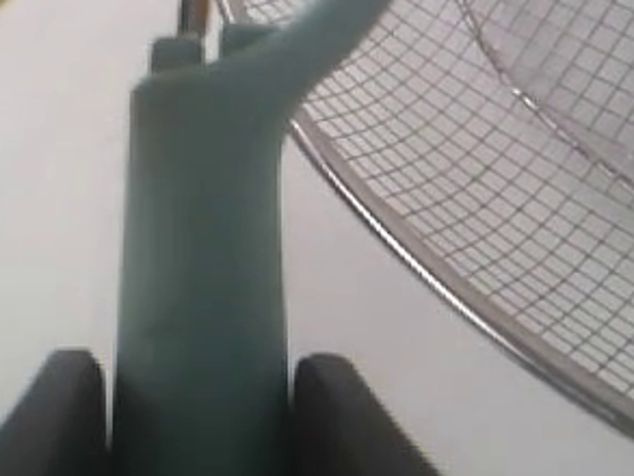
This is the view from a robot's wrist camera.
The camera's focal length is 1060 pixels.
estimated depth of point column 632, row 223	28.1 centimetres
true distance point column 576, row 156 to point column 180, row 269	20.1 centimetres
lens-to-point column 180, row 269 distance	10.7 centimetres
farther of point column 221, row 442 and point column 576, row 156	point column 576, row 156
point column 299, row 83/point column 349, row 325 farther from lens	point column 349, row 325
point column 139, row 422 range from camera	10.4 centimetres
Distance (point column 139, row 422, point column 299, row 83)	4.0 centimetres
